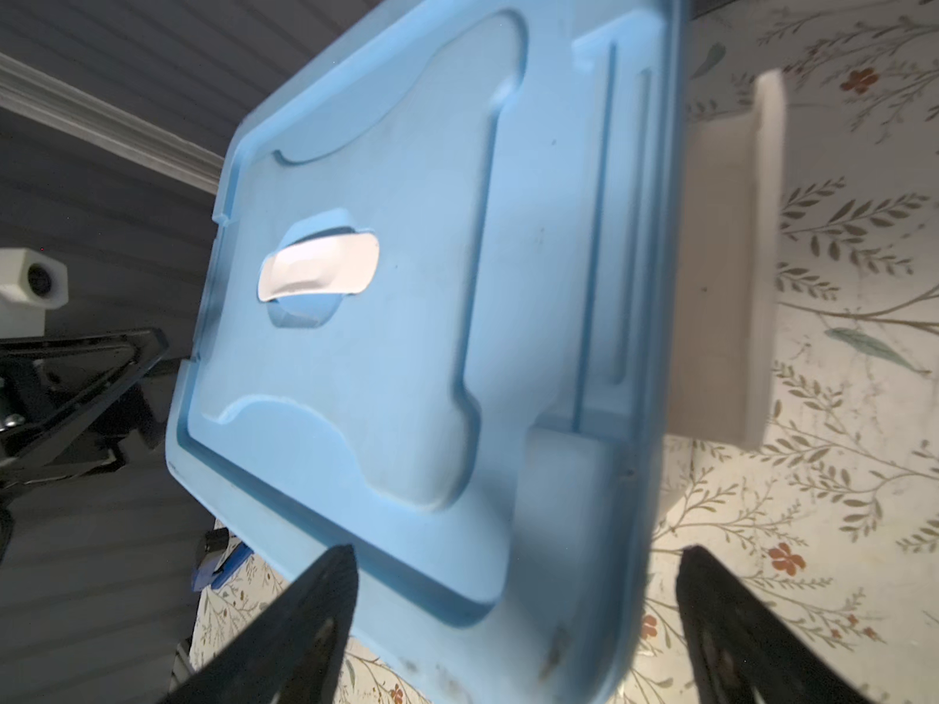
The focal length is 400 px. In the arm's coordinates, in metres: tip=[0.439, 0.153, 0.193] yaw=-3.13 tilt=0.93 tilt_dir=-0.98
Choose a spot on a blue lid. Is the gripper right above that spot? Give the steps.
Blue lid: pixel (430, 419)
Where the gripper would land: (512, 568)
Gap right in the picture ≈ -0.033 m
Gap up in the picture ≈ 0.034 m
Picture right, in the arm's axes = (cos(yaw), sin(yaw)) = (cos(-3.13), sin(-3.13)) = (-1.000, -0.012)
Picture up, in the arm's axes = (-sin(yaw), cos(yaw)) = (0.012, -1.000)
Move = gap right · picture right + gap up · picture up = -0.033 · (-1.000, -0.012) + 0.034 · (0.012, -1.000) = (0.033, -0.034) m
Goal = tip + move = (0.439, 0.153) + (0.033, -0.034) = (0.472, 0.119) m
Distance to move = √(0.033² + (-0.034)²) = 0.047 m
Lined up (within 0.02 m)? 0.047 ≥ 0.02, so no
